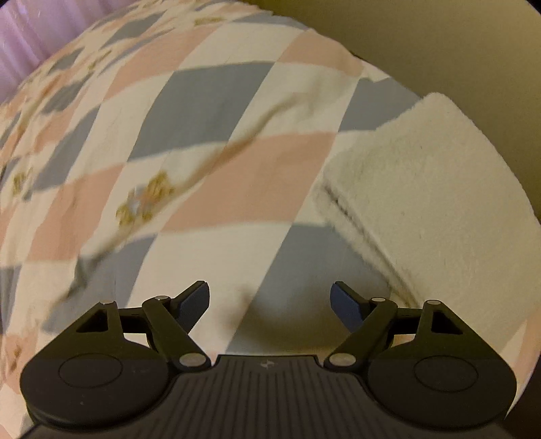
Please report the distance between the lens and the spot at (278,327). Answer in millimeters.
219 mm
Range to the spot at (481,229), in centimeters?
17.6 cm
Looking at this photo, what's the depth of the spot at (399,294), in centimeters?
21.5 cm
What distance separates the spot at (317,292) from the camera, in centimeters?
22.9 cm
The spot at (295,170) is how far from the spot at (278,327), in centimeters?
16.8 cm
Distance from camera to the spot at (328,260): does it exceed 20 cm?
yes
